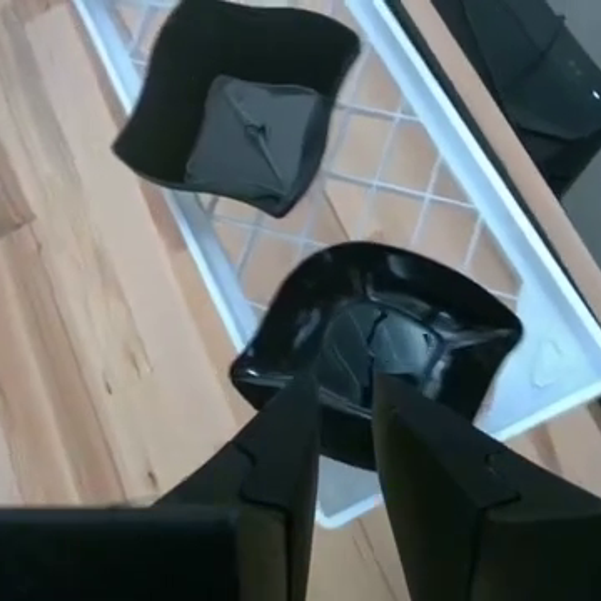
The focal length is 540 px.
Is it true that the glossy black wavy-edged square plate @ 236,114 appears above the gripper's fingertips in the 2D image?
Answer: Yes.
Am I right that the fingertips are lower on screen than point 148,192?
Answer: Yes.
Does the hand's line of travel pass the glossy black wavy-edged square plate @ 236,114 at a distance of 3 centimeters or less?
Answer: No.
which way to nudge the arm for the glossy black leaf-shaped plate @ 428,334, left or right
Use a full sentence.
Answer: Relative to the end effector, the glossy black leaf-shaped plate @ 428,334 falls on the right.
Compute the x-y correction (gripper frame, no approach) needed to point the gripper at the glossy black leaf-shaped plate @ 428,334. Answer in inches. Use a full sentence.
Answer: The in-plane displacement from the gripper axis to the glossy black leaf-shaped plate @ 428,334 amounts to 1.7 inches to the right and 1.3 inches down.
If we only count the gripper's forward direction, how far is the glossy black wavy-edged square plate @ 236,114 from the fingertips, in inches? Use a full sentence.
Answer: The approach-axis offset between the TCP and the glossy black wavy-edged square plate @ 236,114 is 7.2 inches.
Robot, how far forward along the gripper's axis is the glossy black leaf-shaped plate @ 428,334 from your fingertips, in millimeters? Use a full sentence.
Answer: The glossy black leaf-shaped plate @ 428,334 lies ahead of the gripper tips, along the gripper axis, by 104 millimeters.
